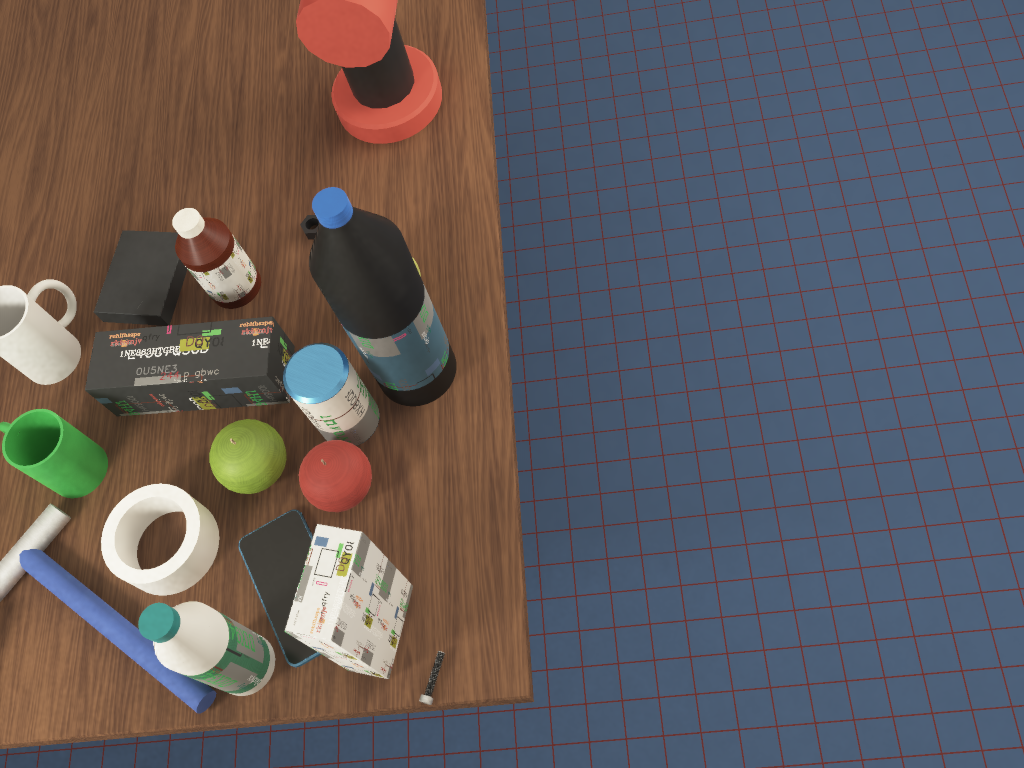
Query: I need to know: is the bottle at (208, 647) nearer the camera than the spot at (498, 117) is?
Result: Yep.
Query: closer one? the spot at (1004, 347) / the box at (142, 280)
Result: The box at (142, 280).
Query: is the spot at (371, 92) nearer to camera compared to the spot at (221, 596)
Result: Nope.
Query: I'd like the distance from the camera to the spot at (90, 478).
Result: About 1093 millimetres.
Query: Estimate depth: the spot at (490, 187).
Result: About 1204 millimetres.
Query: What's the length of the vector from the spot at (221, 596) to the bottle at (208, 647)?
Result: About 172 millimetres.
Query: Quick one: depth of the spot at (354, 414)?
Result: About 1029 millimetres.
